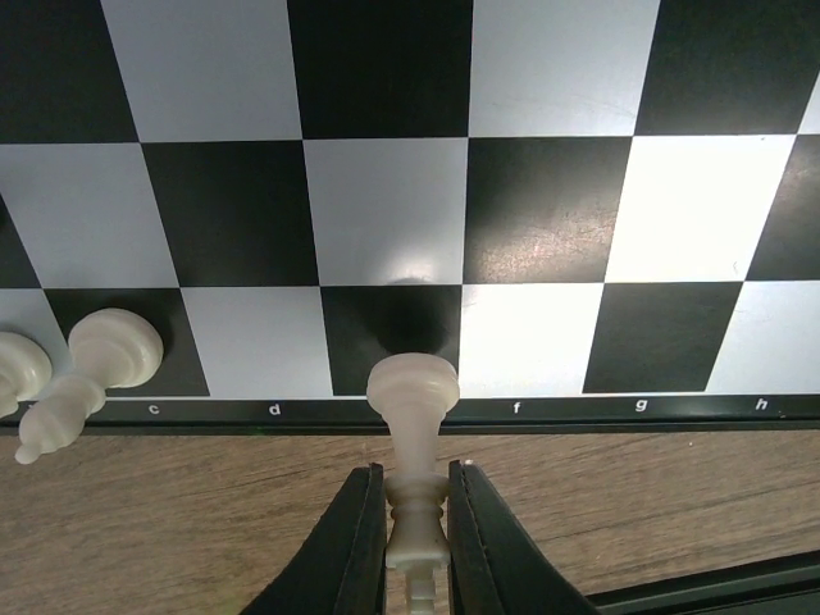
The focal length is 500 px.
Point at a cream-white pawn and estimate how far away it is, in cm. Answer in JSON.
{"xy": [115, 349], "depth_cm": 11.1}
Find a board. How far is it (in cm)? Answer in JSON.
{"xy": [559, 197], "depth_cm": 10.1}
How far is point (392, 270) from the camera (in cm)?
11.0
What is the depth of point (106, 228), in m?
0.105
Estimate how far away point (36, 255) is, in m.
0.108
